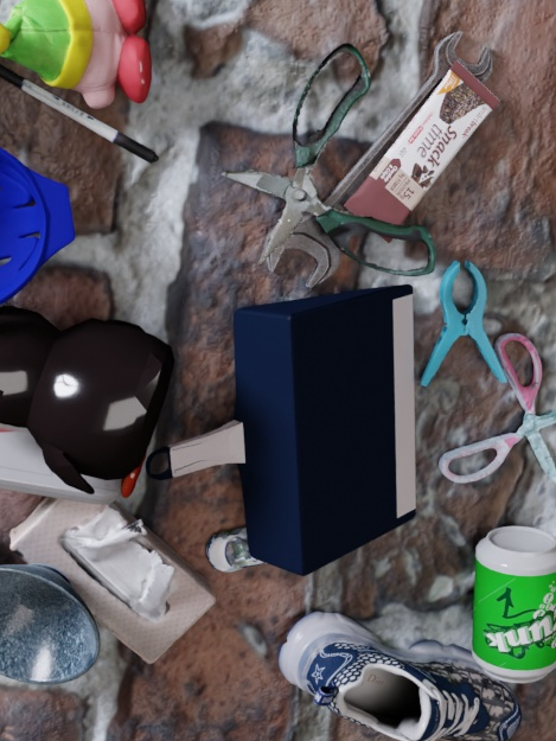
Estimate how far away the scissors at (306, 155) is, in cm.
94.2
